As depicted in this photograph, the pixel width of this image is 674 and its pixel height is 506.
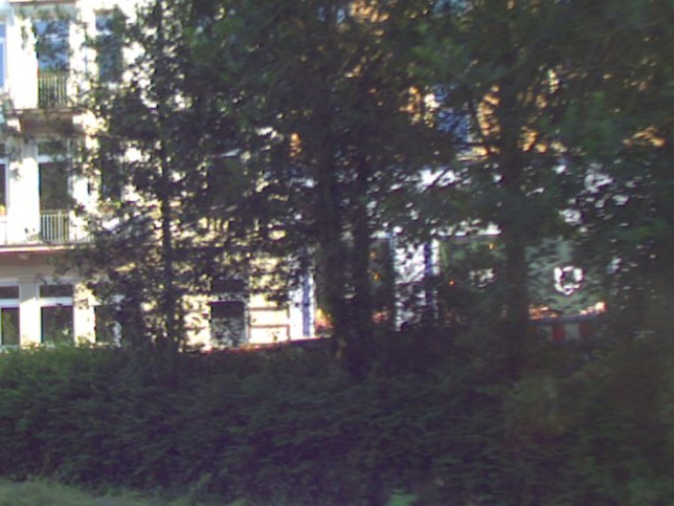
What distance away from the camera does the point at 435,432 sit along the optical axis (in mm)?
8938

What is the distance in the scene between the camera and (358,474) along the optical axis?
31.1 feet

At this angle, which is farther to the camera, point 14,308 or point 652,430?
point 14,308

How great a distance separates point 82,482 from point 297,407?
279cm

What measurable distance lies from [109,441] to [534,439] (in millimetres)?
4482

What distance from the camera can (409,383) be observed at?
9.42 meters

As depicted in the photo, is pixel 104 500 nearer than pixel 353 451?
No

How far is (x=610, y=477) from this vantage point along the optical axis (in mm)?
8267

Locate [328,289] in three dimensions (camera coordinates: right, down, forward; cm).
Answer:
(-12, 38, 1119)

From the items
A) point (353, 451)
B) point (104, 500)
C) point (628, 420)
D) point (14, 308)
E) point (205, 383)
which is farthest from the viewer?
point (14, 308)

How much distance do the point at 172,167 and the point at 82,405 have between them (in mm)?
2795

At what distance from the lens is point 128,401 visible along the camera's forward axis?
10.8 meters

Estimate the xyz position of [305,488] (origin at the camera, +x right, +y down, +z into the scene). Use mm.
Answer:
(-302, 2123, 9714)

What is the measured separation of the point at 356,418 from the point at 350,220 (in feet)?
7.87

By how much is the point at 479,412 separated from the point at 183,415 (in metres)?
3.26

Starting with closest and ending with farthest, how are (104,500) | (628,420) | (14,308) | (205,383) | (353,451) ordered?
(628,420)
(353,451)
(104,500)
(205,383)
(14,308)

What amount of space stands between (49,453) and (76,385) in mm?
828

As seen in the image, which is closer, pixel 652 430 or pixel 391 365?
pixel 652 430

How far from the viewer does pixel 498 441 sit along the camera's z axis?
8.78 m

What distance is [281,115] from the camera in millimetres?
9174

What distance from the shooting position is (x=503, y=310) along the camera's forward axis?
925 cm

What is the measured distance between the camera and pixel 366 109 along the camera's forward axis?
927cm

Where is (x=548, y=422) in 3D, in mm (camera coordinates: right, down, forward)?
(1632, 1319, 8707)
